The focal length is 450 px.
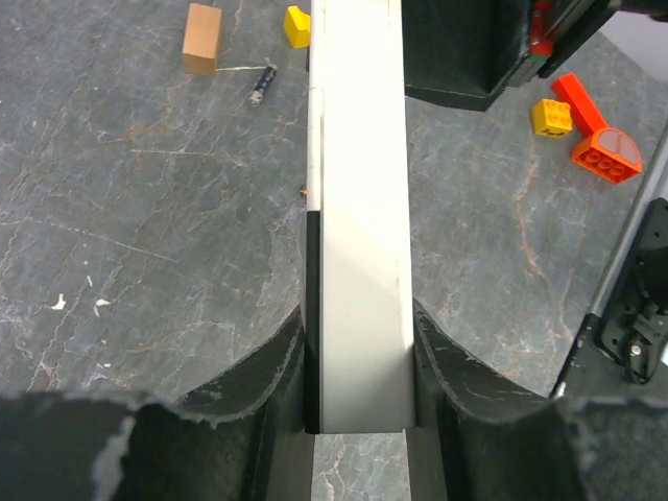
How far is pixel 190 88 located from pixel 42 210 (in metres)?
0.145

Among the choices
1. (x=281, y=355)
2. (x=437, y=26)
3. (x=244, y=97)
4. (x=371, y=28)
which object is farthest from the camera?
(x=244, y=97)

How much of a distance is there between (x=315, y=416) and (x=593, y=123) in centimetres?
49.4

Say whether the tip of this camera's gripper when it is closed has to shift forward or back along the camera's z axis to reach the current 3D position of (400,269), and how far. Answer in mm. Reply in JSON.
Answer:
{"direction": "back", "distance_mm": 45}

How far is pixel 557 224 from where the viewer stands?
0.433 meters

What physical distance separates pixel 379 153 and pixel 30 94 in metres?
0.343

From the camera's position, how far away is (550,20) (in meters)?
0.145

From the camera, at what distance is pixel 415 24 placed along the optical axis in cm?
18.9

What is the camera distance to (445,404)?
6.6cm

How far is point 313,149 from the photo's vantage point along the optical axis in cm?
11.3

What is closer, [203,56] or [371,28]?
[371,28]

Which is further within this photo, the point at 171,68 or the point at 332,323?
the point at 171,68

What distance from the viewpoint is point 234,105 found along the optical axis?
383 mm

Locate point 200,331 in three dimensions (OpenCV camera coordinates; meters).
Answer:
(-0.094, 0.057, 0.328)

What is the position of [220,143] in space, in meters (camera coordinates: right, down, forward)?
(-0.091, -0.086, 0.371)

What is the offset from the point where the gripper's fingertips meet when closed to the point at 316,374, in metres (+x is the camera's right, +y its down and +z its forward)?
(-0.013, 0.008, -0.050)

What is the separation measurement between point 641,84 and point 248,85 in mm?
475

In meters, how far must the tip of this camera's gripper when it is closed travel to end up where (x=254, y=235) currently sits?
0.222

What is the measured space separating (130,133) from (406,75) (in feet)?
0.822

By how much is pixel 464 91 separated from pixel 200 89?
0.260m

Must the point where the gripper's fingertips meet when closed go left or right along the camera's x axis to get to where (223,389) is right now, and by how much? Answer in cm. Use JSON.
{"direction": "left", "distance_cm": 2.8}

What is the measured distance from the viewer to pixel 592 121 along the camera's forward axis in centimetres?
46.4

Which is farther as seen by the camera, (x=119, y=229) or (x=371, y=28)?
(x=119, y=229)

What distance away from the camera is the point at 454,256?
394mm

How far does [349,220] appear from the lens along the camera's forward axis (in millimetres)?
107

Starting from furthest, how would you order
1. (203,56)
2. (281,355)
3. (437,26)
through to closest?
1. (203,56)
2. (437,26)
3. (281,355)

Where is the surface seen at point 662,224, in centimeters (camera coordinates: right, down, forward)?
(35.1, -2.7, 45.5)
